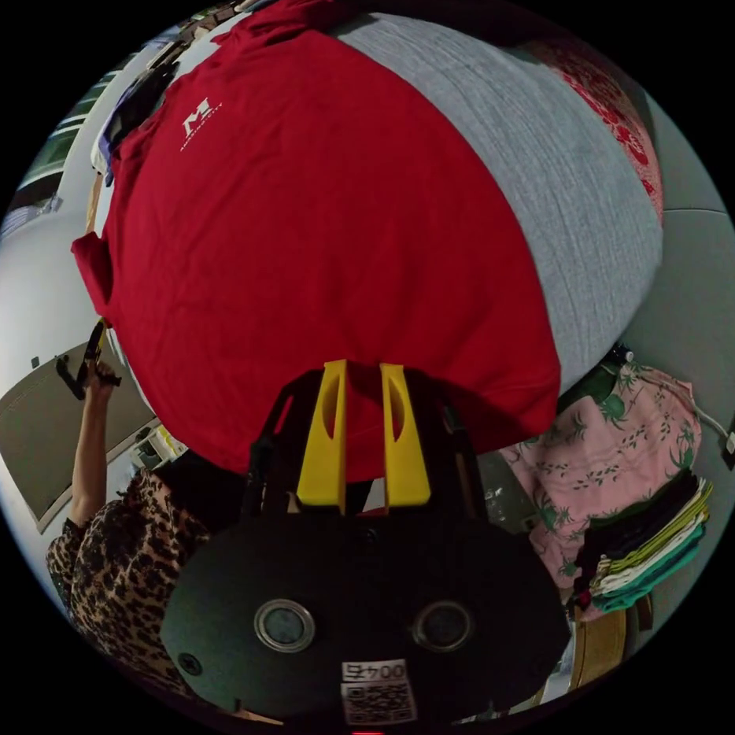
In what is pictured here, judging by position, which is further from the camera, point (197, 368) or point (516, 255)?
point (197, 368)

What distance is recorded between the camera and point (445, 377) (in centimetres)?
16.3

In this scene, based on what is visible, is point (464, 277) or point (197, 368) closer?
point (464, 277)

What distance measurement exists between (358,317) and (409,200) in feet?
0.31

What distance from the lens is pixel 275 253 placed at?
16.2 cm

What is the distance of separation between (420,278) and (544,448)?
67.8 cm

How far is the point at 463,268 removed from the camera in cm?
13.3

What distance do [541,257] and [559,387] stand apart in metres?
0.10

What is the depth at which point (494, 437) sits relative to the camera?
16.9 cm

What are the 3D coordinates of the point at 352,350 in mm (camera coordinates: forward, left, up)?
(175, 12, 14)

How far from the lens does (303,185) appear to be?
0.447ft

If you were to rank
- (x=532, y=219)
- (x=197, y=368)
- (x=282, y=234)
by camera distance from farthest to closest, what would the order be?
1. (x=197, y=368)
2. (x=282, y=234)
3. (x=532, y=219)

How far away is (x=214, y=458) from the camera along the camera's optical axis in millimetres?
304

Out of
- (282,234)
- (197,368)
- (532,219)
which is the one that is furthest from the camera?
(197,368)

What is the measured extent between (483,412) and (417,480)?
12.8 centimetres

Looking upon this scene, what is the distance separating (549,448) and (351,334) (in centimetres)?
68.1

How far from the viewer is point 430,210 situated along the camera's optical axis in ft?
0.41

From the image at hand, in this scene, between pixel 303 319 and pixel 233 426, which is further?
pixel 233 426

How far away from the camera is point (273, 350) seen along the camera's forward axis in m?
0.20

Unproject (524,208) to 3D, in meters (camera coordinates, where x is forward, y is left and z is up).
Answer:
(0.109, -0.112, 0.114)

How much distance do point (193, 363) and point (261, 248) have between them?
7.21 inches

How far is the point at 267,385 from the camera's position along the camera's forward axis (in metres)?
0.21

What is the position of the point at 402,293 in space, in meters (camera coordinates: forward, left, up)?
(0.150, -0.025, 0.052)
